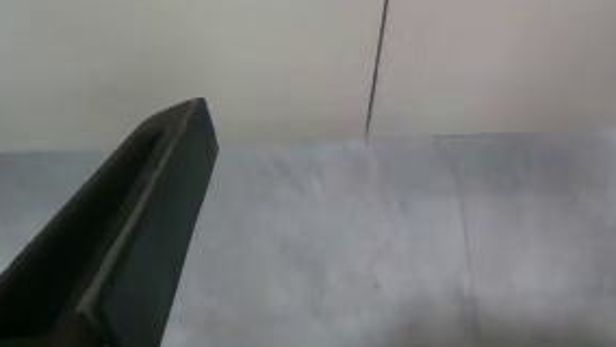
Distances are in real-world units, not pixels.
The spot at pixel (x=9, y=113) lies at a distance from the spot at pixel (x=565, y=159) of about 23.4 inches.
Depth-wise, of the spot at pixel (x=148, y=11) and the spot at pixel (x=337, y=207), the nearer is the spot at pixel (x=148, y=11).
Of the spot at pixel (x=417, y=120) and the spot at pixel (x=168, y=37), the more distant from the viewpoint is the spot at pixel (x=417, y=120).
